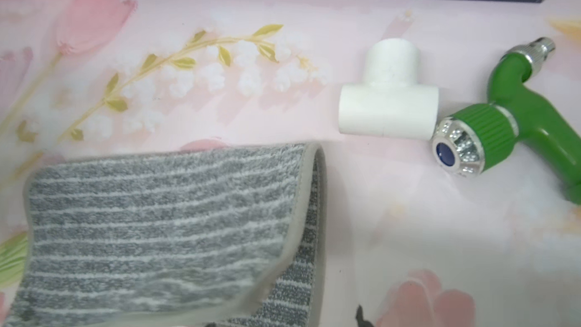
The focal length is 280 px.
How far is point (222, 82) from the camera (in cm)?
26.3
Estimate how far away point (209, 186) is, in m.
0.222
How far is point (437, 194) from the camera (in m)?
0.190
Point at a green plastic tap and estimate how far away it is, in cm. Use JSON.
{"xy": [477, 136], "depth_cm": 15.8}
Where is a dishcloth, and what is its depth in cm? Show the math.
Pixel: (165, 239)
Endpoints: (151, 154), (170, 326)
Apparent size = sqrt((170 - 151)^2 + (326 - 154)^2) = 173 px
Actual size: about 12.9 cm
Distance = focal length * actual size / apparent size = 280 * 12.9 / 173 = 20.9 cm
